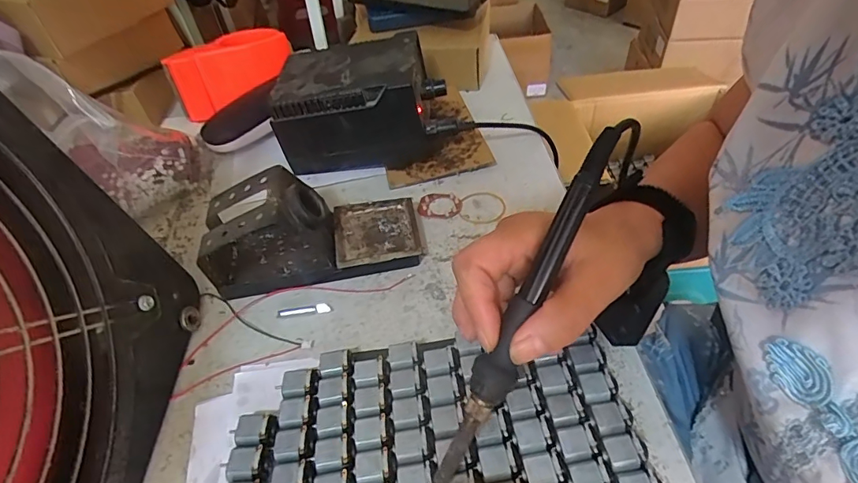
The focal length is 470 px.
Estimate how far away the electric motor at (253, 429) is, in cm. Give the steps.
Endpoints: (235, 429), (277, 429)
Actual span ~ 2.6 cm
Apparent span = 277 - 235 = 42 px
Depth = focal length * actual span / apparent span = 470 * 2.6 / 42 = 29.1 cm
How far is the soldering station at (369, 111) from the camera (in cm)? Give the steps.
Endpoints: (270, 90), (446, 89)
Actual span ~ 17.8 cm
Apparent span = sqrt((446 - 270)**2 + (90 - 89)**2) = 176 px
Depth = focal length * actual span / apparent span = 470 * 17.8 / 176 = 47.5 cm
